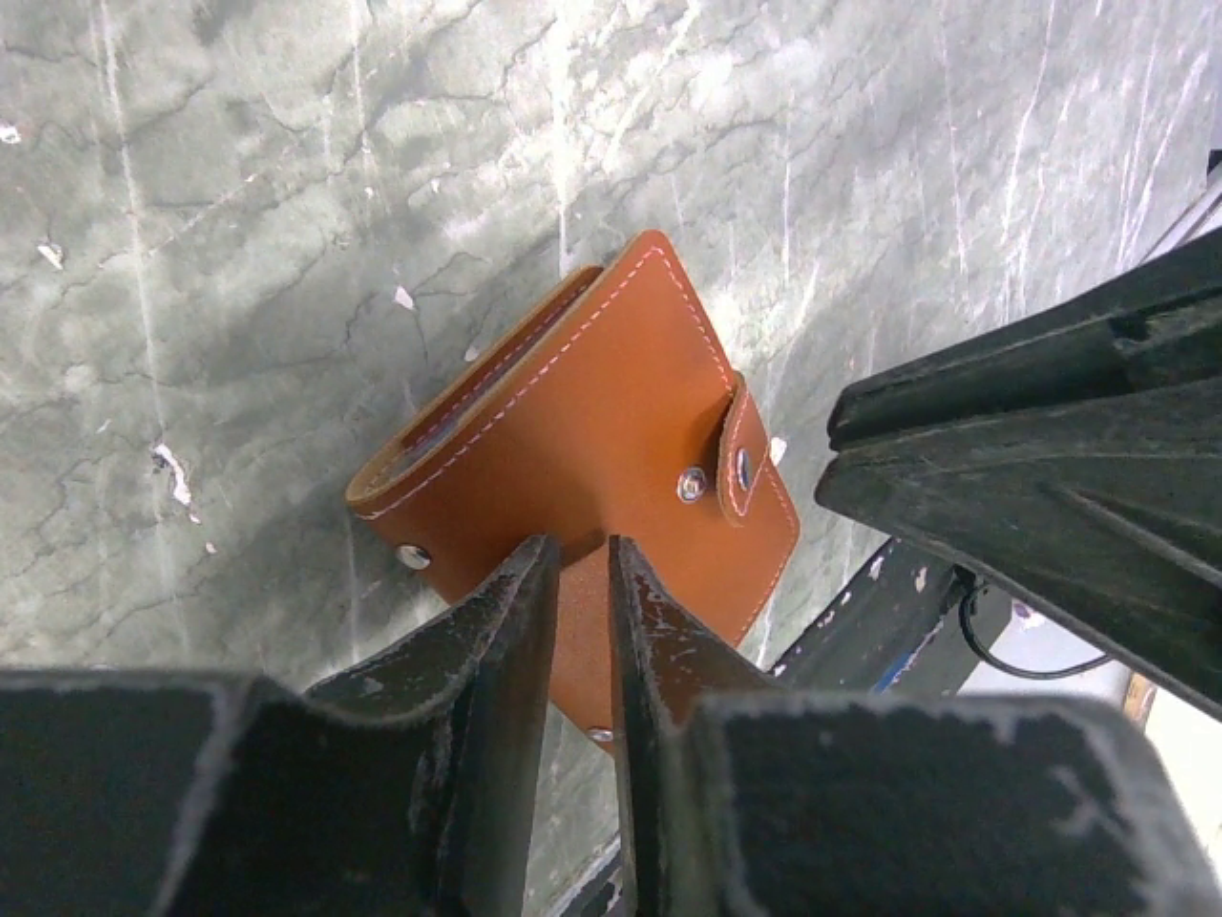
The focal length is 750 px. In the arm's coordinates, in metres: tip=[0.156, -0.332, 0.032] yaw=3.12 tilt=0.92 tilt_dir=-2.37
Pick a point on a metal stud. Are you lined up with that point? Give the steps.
Metal stud: pixel (409, 554)
Spot straight below the gripper: (585, 545)
Gap right in the picture ≈ -0.036 m
Gap up in the picture ≈ 0.005 m
Picture right, in the arm's axes = (cos(yaw), sin(yaw)) = (cos(3.12), sin(3.12)) = (-1.000, 0.022)
Picture up, in the arm's axes = (-sin(yaw), cos(yaw)) = (-0.022, -1.000)
Move = gap right * picture right + gap up * picture up = -0.036 * (-1.000, 0.022) + 0.005 * (-0.022, -1.000) = (0.036, -0.006) m
Goal = tip + move = (0.156, -0.332) + (0.036, -0.006) = (0.192, -0.338) m
Length of the move = sqrt(0.036^2 + (-0.006)^2) = 0.036 m
Lined up (within 0.02 m)? 0.036 >= 0.02, so no
